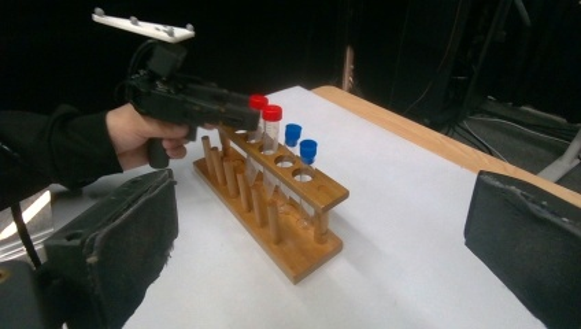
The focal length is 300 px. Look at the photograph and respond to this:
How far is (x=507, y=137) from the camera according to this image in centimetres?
163.7

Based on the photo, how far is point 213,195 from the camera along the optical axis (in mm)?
399

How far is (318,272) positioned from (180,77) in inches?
10.25

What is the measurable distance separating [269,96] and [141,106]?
381 millimetres

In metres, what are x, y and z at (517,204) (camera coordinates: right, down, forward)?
(0.053, 0.009, 0.069)

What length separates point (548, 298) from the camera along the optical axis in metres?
0.064

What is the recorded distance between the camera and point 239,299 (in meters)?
0.281

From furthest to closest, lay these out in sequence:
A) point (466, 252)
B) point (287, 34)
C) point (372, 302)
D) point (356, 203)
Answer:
point (287, 34), point (356, 203), point (466, 252), point (372, 302)

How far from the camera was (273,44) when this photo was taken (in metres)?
1.386

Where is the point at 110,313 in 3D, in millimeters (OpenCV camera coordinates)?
(-37, 30, 60)

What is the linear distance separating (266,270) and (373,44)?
1497mm

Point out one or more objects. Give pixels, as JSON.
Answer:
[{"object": "wooden rack", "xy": [274, 199]}]

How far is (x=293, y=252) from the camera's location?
0.304 metres

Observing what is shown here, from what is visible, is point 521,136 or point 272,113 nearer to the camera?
point 272,113

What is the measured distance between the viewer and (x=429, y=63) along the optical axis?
139.9 cm

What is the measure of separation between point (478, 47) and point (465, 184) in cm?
159.7

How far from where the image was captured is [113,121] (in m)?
0.327

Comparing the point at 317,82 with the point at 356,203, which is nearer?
the point at 356,203
